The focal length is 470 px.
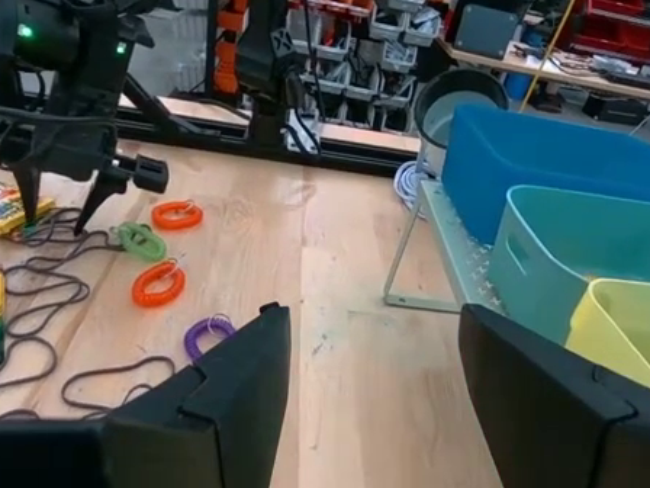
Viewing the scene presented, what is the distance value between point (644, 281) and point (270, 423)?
13.66 inches

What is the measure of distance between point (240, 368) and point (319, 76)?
7.581 ft

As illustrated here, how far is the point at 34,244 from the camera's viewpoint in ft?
1.53

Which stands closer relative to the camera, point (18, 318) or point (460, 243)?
point (460, 243)

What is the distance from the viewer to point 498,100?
0.56 metres

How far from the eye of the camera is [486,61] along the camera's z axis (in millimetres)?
2076

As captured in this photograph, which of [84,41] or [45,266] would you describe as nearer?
[84,41]

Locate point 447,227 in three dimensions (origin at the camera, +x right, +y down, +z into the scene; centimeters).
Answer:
(9.5, -1.3, 36.2)

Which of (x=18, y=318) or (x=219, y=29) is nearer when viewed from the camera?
(x=18, y=318)

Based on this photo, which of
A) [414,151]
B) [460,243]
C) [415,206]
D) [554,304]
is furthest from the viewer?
[414,151]

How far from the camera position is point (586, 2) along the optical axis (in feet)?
12.27

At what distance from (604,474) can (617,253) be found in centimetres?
32.4

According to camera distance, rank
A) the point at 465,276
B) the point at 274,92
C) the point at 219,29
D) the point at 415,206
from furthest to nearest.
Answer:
the point at 219,29, the point at 274,92, the point at 415,206, the point at 465,276

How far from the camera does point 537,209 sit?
0.31 m

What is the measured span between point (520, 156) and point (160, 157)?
18.58 inches

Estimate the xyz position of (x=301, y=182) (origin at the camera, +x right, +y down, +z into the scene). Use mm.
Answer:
(-34, -88, 669)

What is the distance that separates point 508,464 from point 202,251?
453 millimetres

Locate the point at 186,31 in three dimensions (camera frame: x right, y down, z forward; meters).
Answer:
(-0.776, -1.191, 2.613)

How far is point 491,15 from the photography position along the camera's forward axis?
6.560ft

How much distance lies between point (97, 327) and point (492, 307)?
0.32 meters

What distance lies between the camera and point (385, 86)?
228.1cm

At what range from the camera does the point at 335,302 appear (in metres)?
0.48

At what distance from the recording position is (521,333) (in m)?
0.09
